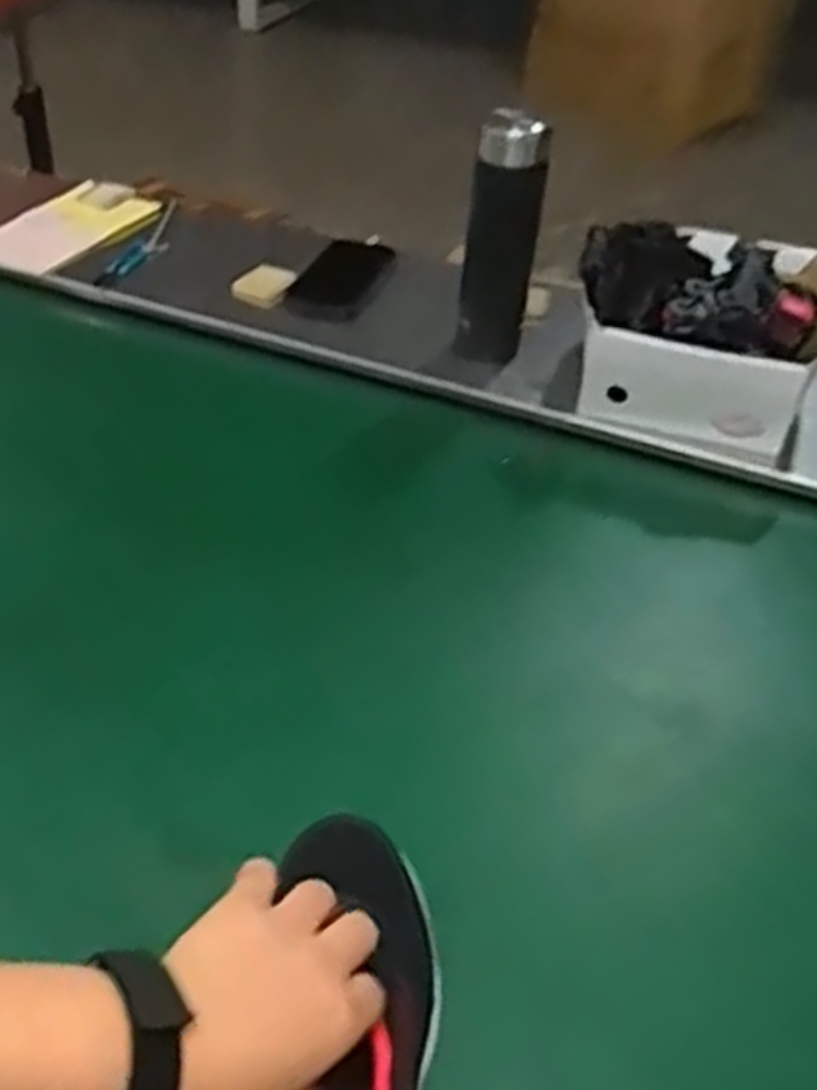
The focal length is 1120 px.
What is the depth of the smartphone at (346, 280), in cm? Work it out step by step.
Edge pixels: (374, 241), (312, 318)
Real span across the line of sight ≈ 10.9 cm
Apparent span = √((374 - 312)² + (318 - 241)²) = 99 px
Depth = focal length · real span / apparent span = 1120 · 10.9 / 99 = 123.3 cm
